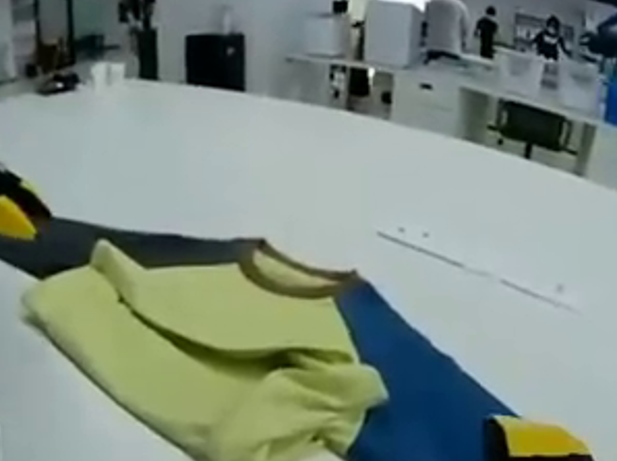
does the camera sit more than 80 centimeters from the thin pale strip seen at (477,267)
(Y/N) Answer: N
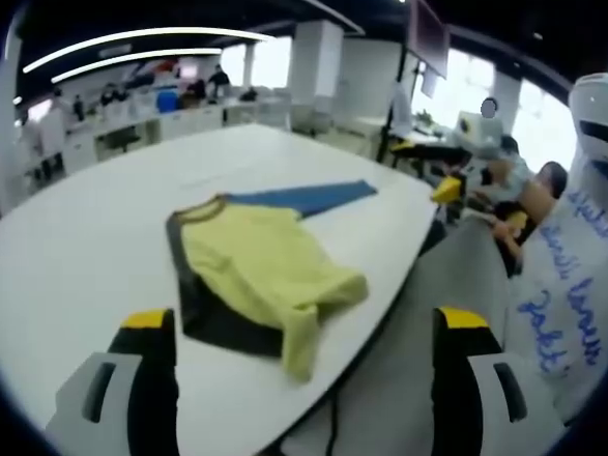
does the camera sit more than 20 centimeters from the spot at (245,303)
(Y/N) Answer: Y
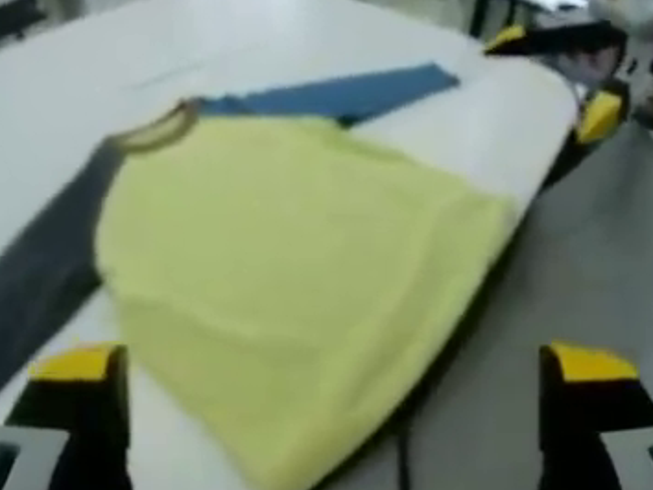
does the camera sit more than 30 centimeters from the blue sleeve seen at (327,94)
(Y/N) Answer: Y
